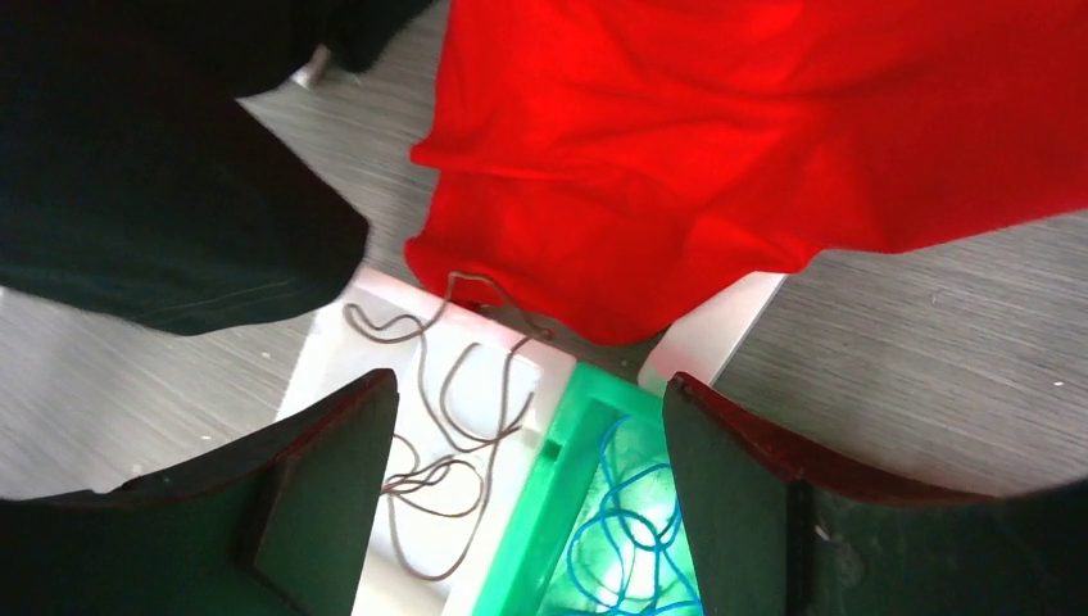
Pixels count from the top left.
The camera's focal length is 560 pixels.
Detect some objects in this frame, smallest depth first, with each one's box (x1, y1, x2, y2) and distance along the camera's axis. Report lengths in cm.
black cloth: [0, 0, 382, 335], 13.5 cm
green plastic bin: [473, 364, 695, 616], 22.1 cm
white plastic bin: [277, 268, 576, 616], 25.4 cm
blue string: [559, 416, 702, 616], 27.1 cm
red cloth: [405, 0, 1088, 344], 27.9 cm
brown string: [344, 272, 552, 581], 31.5 cm

